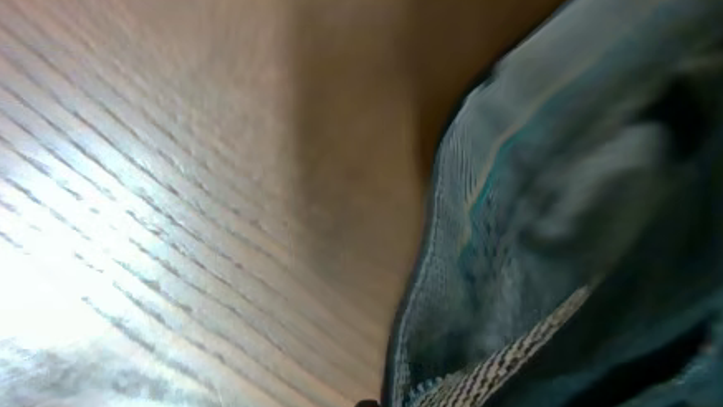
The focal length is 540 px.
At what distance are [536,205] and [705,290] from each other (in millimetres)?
83

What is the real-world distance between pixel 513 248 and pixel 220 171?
0.102 metres

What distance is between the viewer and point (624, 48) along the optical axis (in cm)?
17.8

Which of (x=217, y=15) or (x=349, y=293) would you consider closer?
(x=217, y=15)

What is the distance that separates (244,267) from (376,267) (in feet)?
0.146

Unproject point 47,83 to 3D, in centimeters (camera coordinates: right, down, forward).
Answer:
(-8.7, -3.3, 15.6)

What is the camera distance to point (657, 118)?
184 mm

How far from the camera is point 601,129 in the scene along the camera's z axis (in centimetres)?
18.1

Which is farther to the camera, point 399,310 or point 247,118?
point 399,310

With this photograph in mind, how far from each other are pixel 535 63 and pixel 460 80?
0.025 metres

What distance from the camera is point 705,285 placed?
0.199 meters

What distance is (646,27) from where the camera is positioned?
0.178 meters

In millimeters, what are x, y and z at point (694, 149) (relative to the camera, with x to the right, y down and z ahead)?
(121, -20, 188)

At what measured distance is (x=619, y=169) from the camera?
0.602 feet

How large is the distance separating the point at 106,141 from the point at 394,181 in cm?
8.8

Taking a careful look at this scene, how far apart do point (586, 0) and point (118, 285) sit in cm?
17.6

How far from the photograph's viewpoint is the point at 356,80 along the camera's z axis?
0.173 meters

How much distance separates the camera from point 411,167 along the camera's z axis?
182mm

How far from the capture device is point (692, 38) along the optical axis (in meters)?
0.180

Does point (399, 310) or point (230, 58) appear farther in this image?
point (399, 310)

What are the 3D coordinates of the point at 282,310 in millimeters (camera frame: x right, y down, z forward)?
(-27, 36, 183)
